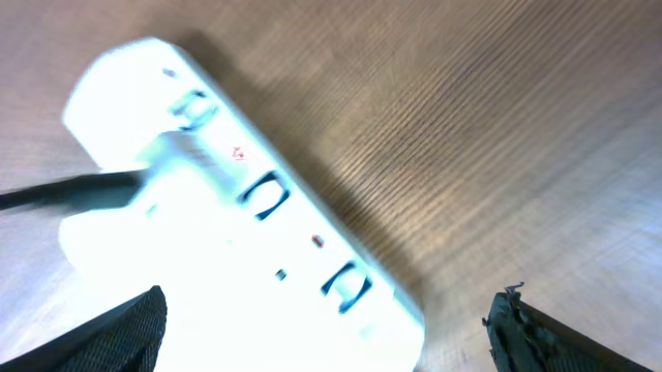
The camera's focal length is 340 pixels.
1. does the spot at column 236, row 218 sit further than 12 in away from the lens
no
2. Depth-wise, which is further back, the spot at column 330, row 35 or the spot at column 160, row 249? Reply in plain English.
The spot at column 330, row 35, by depth.
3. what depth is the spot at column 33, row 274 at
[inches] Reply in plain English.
Close to 8.7 in.
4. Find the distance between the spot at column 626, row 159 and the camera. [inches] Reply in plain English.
About 5.3 in from the camera.
